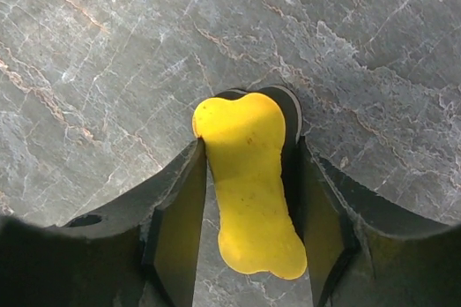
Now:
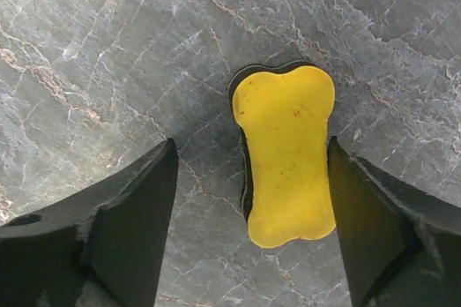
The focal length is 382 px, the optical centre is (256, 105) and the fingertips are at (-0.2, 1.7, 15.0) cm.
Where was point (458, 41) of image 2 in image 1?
[451, 69]
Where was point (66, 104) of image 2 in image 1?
[63, 123]
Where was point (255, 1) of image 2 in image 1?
[238, 30]
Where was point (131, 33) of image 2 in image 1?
[122, 59]
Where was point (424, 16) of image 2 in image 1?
[412, 44]
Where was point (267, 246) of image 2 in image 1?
[241, 271]
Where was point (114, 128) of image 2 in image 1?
[105, 146]
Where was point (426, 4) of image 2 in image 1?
[413, 33]
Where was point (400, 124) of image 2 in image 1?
[390, 154]
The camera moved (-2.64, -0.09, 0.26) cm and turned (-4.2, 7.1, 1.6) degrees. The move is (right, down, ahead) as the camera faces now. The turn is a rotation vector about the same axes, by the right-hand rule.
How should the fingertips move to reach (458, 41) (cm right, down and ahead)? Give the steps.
In image 1: (451, 69)
Lens distortion: small
Without the rotation = (451, 69) rotated by (4.2, -7.1, -1.6) degrees = (395, 39)
Disparity in x = 395 - 458 = -63 px
Pixels from centre = 395 - 256 = 139 px
Depth = (focal length × move right - pixels from centre × move ahead) / disparity = (382 × (-2.64) - 139 × 0.26) / (-63) = (-1008.48 - 36.14) / (-63) = -1044.62 / (-63) = 16.6 cm
Right of the camera = (x - centre x) × depth / focal length = (458 - 256) × 16.6 / 382 = 8.8 cm
Down from the camera = (y - centre y) × depth / focal length = (41 - 105) × 16.6 / 382 = -2.8 cm
Offset = (right, down, depth) - fingertips = (8.8, -2.8, 16.6) - (-0.2, 1.7, 15.0) = (9.0, -4.5, 1.6) cm
If I closed now, would that point be between the fingertips? no
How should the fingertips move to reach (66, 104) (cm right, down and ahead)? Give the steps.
In image 1: (63, 123)
Lens distortion: small
Without the rotation = (63, 123) rotated by (4.2, -7.1, -1.6) degrees = (0, 102)
Disparity in x = 0 - 66 = -66 px
Pixels from centre = 0 - 256 = -256 px
Depth = (focal length × move right - pixels from centre × move ahead) / disparity = (382 × (-2.64) - (-256) × 0.26) / (-66) = (-1008.48 - (-66.56)) / (-66) = -941.92 / (-66) = 14.3 cm
Right of the camera = (x - centre x) × depth / focal length = (66 - 256) × 14.3 / 382 = -7.1 cm
Down from the camera = (y - centre y) × depth / focal length = (104 - 105) × 14.3 / 382 = 0.0 cm
Offset = (right, down, depth) - fingertips = (-7.1, 0.0, 14.3) - (-0.2, 1.7, 15.0) = (-6.9, -1.7, -0.7) cm
If I closed now, would that point be between the fingertips? no
